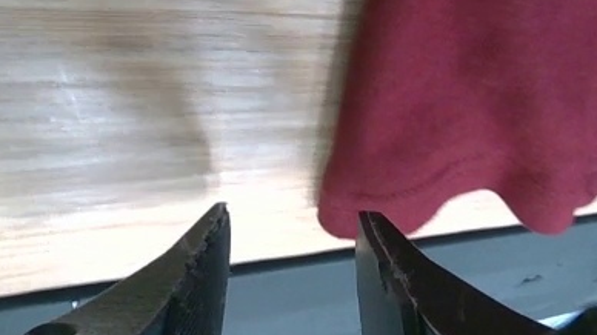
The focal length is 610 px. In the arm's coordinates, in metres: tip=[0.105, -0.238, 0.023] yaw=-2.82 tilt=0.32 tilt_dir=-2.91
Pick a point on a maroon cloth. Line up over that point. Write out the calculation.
Maroon cloth: pixel (582, 0)
Spot straight below the gripper: (279, 176)
Error right in the picture ≈ 0.072 m
Error up in the picture ≈ 0.042 m
Picture right, in the arm's axes = (cos(yaw), sin(yaw)) = (cos(-2.82), sin(-2.82)) = (-0.949, -0.316)
Picture up, in the arm's axes = (-sin(yaw), cos(yaw)) = (0.316, -0.949)
Move = error right × picture right + error up × picture up = 0.072 × (-0.949, -0.316) + 0.042 × (0.316, -0.949) = (-0.055, -0.063) m
New position = tip + move = (0.105, -0.238) + (-0.055, -0.063) = (0.050, -0.301) m
Distance to move = √((-0.055)² + (-0.063)²) = 0.084 m
Lined up before the move (within 0.02 m)? 0.084 ≥ 0.02, so no
